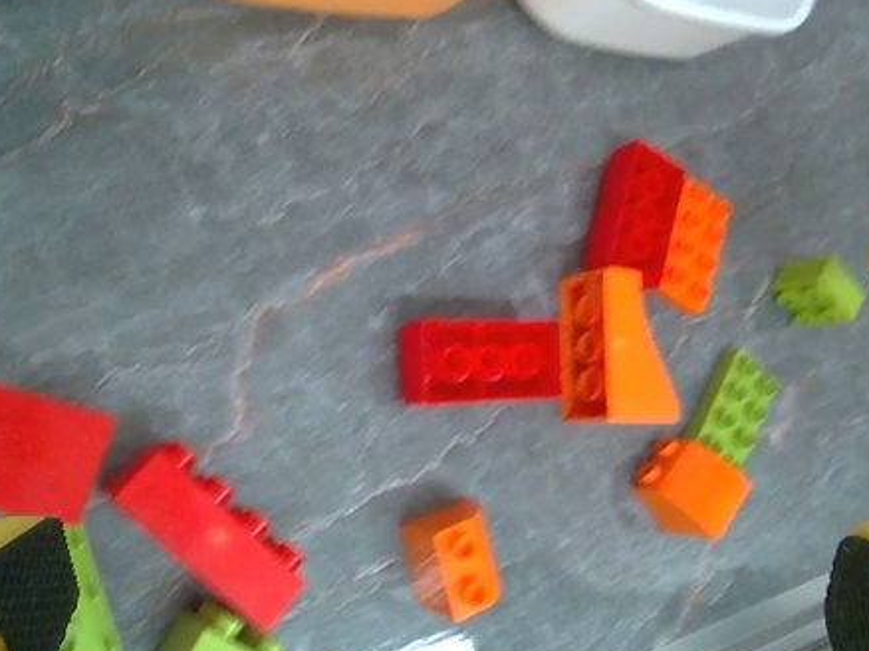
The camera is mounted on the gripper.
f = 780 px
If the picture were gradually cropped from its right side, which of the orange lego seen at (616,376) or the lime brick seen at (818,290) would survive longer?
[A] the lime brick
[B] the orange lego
B
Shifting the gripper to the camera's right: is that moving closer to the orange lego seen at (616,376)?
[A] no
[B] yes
B
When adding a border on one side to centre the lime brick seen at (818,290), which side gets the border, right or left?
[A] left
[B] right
B
